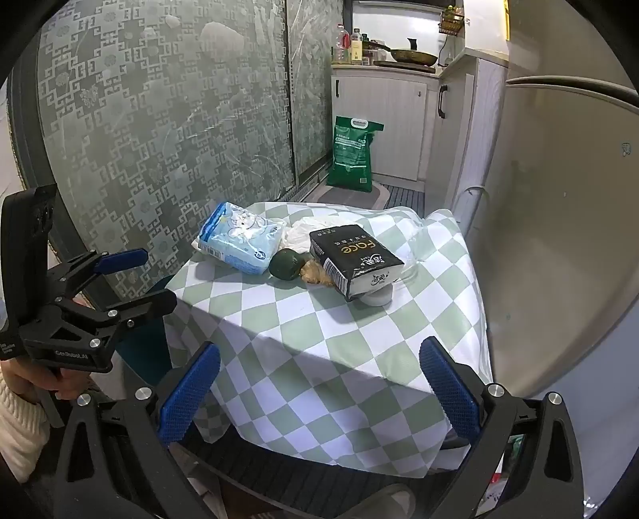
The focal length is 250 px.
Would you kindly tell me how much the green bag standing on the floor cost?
I can't tell its price from the photo.
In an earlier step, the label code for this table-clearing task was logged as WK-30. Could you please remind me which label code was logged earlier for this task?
It was WK-30.
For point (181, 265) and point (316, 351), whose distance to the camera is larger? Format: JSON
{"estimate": "point (181, 265)"}
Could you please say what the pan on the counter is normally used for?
It is normally used for frying or cooking food on a stove.
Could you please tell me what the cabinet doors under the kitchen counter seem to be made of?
They seem to be made of wood or a wood-like board painted white.
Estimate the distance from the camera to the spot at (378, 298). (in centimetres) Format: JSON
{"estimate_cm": 19.6}
